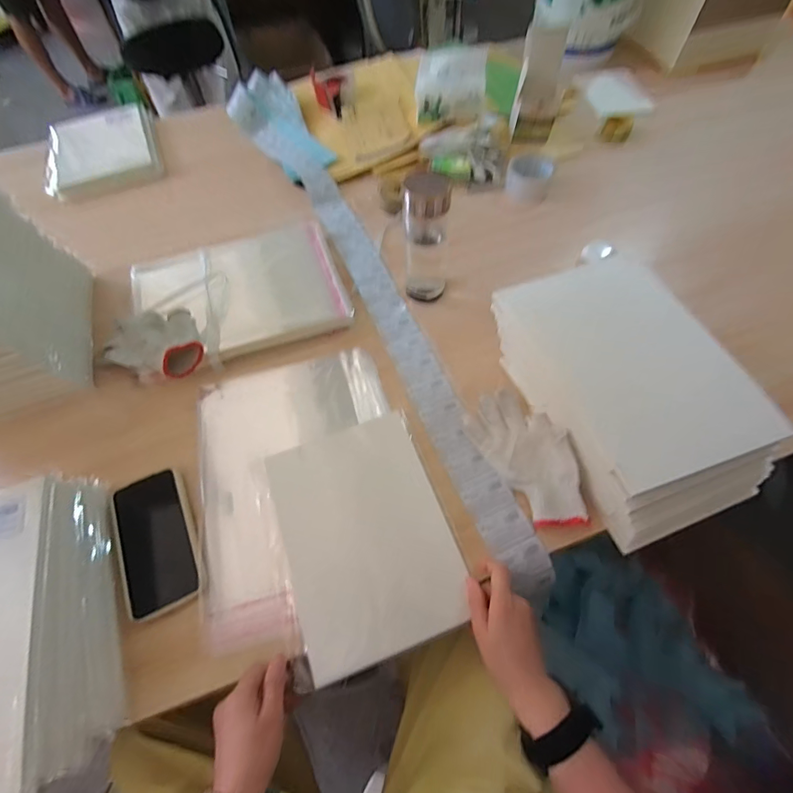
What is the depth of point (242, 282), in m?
0.65
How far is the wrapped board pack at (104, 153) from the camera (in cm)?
91.0
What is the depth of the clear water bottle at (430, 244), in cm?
59.3
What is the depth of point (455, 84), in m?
0.82
